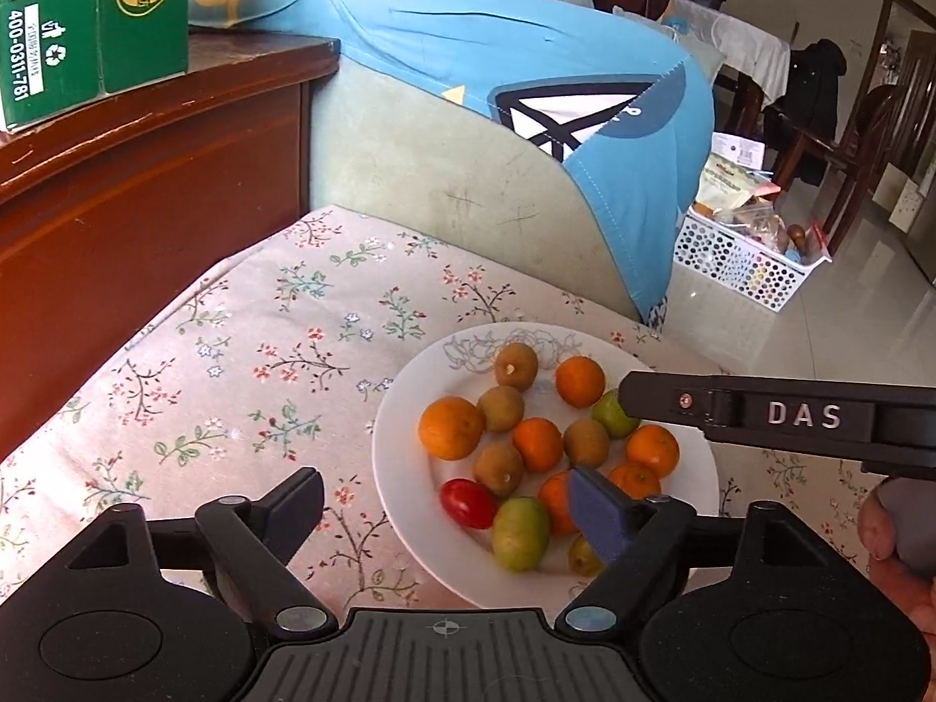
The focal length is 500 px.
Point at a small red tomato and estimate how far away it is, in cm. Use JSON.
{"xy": [467, 500], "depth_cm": 23.2}
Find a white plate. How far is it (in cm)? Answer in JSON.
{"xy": [455, 366], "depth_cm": 30.7}
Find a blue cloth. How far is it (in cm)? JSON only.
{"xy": [500, 43], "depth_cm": 29.5}
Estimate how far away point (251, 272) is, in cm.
35.7
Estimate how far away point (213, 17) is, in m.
0.369
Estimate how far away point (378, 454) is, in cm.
25.2
